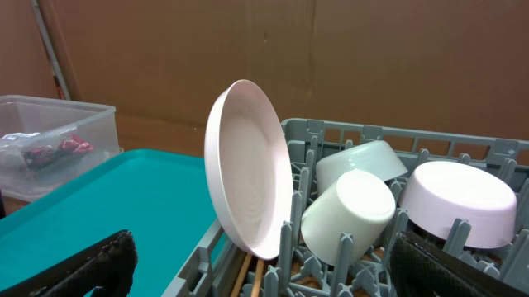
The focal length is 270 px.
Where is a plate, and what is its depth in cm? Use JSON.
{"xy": [249, 172], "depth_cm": 30.2}
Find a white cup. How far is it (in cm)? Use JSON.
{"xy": [353, 209], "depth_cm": 22.9}
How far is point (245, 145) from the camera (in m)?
0.30
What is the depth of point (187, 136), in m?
0.67
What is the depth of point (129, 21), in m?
0.70
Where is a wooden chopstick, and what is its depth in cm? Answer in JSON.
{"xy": [243, 271], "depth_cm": 26.7}
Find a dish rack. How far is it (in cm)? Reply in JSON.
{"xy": [204, 279], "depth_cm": 20.4}
